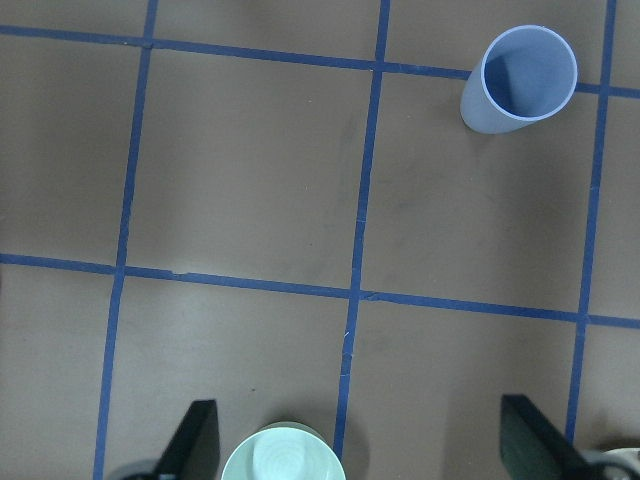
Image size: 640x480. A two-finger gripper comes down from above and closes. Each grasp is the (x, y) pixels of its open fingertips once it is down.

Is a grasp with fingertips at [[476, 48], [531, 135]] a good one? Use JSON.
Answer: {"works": true}

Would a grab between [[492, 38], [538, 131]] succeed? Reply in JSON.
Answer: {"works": true}

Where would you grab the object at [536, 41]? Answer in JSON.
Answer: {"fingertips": [[483, 43], [549, 124]]}

